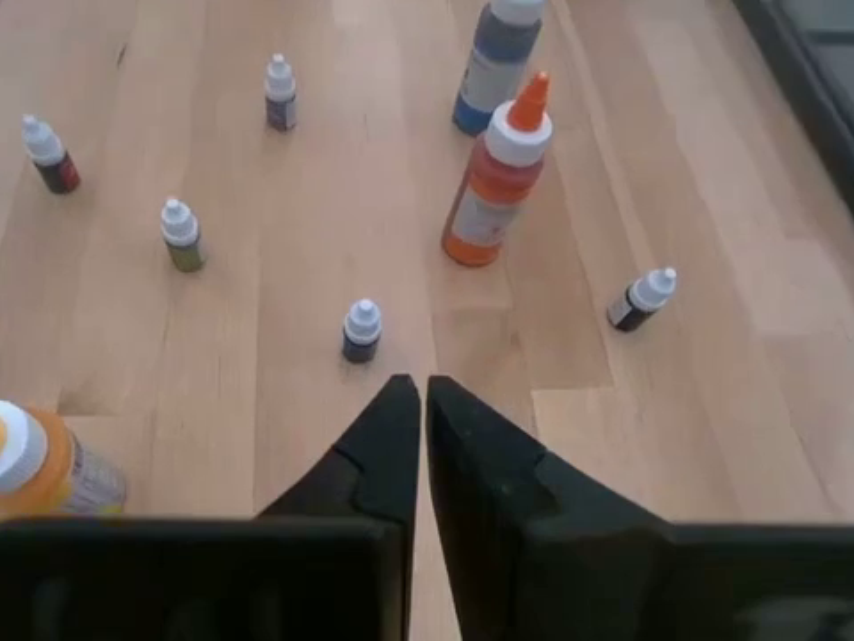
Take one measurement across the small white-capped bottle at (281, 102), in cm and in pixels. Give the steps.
Actual size ~ 4.5 cm
Edge pixels: (281, 56), (281, 130)
Size in pixels = 130 - 56 = 74 px
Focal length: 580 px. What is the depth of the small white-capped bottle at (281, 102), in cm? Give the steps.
Depth = focal length * actual size / size in pixels = 580 * 4.5 / 74 = 35.3 cm
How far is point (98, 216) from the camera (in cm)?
32.9
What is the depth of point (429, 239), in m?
0.34
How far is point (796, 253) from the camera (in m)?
0.36
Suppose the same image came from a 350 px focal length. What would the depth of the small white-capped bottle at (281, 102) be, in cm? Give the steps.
Depth = focal length * actual size / size in pixels = 350 * 4.5 / 74 = 21.3 cm
